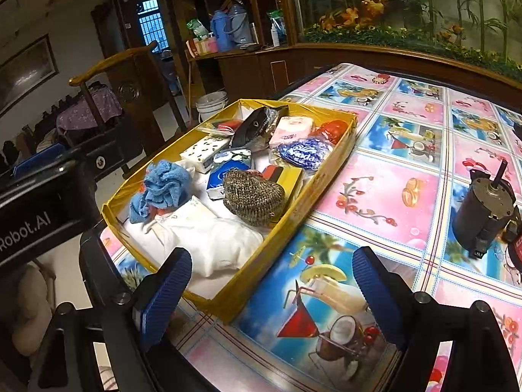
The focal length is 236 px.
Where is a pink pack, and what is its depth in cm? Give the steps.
Pixel: (291, 127)
Opposite edges: (273, 134), (314, 122)
Apparent size = √((314 - 273)² + (134 - 122)²) = 43 px
Actual size ≈ 6.4 cm
Distance from the camera = focal length × actual size / apparent size = 236 × 6.4 / 43 = 35.1 cm
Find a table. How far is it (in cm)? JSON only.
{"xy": [402, 169], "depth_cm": 27.8}
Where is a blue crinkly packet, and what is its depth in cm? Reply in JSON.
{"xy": [301, 152], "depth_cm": 28.0}
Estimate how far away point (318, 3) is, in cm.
113.1
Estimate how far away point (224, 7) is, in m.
1.630
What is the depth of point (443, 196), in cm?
23.0
